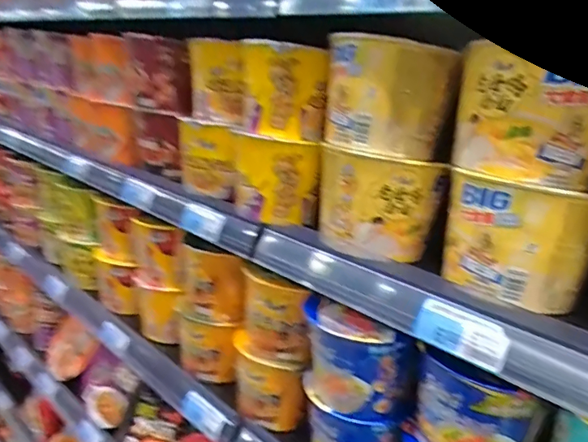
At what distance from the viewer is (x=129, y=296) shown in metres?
0.887

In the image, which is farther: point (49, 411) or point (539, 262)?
point (49, 411)

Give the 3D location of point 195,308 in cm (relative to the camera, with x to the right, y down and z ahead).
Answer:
(-14.3, 12.7, 71.7)

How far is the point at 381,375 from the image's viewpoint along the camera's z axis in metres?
0.500

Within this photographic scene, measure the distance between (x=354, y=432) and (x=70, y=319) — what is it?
83.0cm

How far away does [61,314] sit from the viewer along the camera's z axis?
1203mm

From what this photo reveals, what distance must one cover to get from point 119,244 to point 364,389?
1.858ft

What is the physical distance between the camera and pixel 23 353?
4.165 feet

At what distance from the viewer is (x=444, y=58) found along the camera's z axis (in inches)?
18.32

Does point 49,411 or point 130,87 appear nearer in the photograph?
point 130,87

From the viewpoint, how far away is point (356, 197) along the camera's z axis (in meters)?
0.490

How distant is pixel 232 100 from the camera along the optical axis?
67.0 cm

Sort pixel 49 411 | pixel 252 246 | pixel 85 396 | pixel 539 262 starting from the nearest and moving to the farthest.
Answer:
1. pixel 539 262
2. pixel 252 246
3. pixel 85 396
4. pixel 49 411

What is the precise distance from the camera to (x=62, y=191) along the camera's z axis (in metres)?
0.985

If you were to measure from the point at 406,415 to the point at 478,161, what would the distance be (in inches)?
11.23

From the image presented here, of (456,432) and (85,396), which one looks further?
(85,396)

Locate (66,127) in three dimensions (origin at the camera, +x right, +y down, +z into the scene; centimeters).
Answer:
(-43.2, -17.7, 93.8)

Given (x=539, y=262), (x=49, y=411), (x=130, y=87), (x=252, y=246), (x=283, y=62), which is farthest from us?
(x=49, y=411)

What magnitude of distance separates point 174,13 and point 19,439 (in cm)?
129.1

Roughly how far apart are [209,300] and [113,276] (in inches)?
10.99

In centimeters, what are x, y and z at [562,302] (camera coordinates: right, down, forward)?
(23.1, 7.0, 42.4)

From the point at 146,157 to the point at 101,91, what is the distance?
7.83 inches

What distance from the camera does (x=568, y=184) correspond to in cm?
40.4
